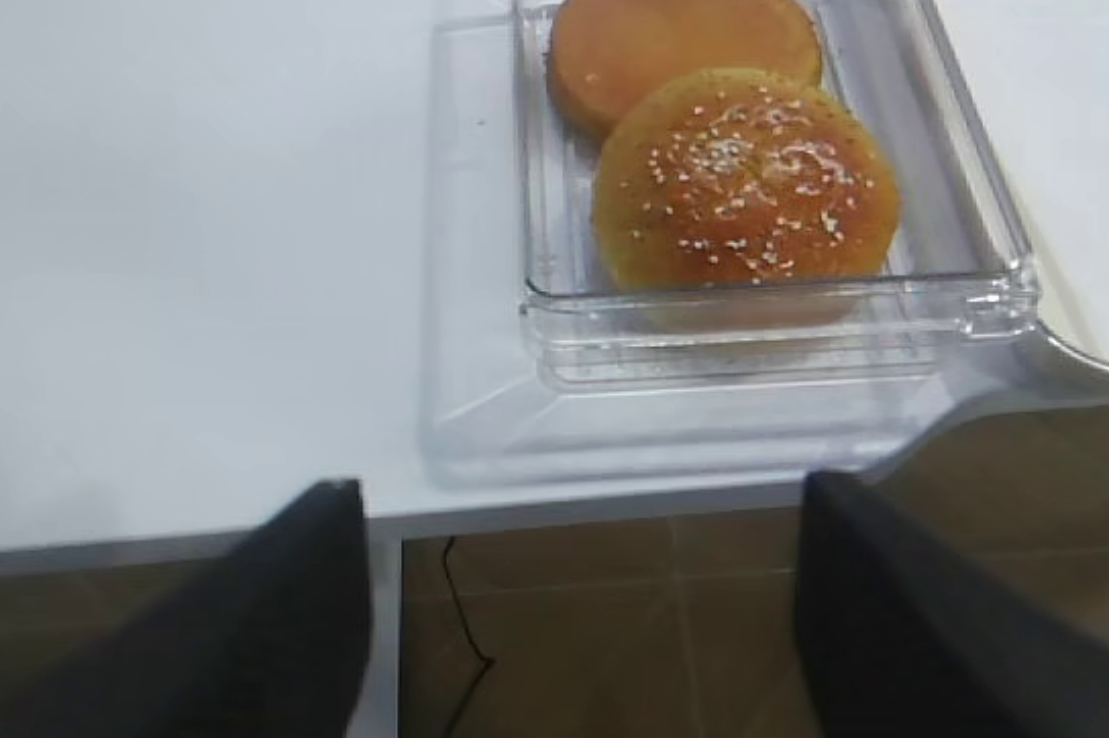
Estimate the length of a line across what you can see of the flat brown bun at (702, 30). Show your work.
Actual size: about 9.5 cm
Opposite edges: (550, 71), (800, 4)
Size in the image = sqrt((800 - 550)^2 + (71 - 4)^2) = 259 px
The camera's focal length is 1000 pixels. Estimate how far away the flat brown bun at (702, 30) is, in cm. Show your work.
Distance from the camera = focal length * actual size / size in the image = 1000 * 9.5 / 259 = 36.7 cm
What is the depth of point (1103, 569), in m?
1.12
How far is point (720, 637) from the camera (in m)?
1.10
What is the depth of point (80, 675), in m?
0.07
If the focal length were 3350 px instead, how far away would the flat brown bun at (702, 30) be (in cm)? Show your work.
Distance from the camera = focal length * actual size / size in the image = 3350 * 9.5 / 259 = 122.9 cm
